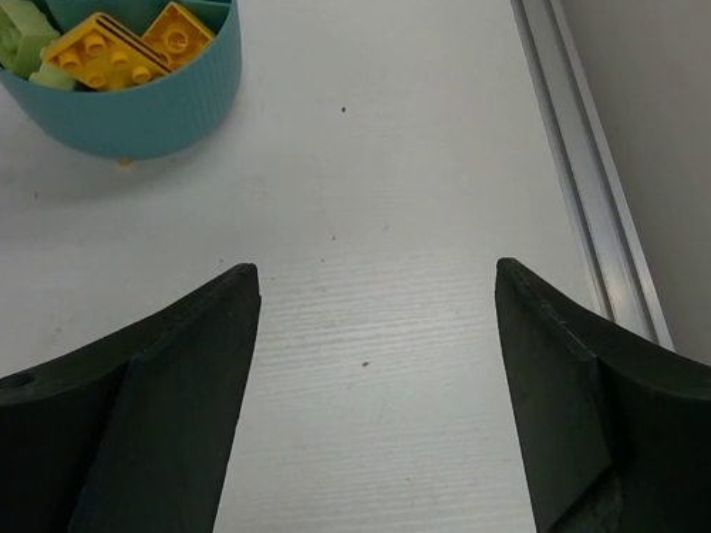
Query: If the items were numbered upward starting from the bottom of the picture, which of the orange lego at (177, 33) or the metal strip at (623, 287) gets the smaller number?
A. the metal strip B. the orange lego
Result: A
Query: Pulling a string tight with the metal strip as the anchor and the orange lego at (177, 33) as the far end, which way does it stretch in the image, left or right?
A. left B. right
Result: A
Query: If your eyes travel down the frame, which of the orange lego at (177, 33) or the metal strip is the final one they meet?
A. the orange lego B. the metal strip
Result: B
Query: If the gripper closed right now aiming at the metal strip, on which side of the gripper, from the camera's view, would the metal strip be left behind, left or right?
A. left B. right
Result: B
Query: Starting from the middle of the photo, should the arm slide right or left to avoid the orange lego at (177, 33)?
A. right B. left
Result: A
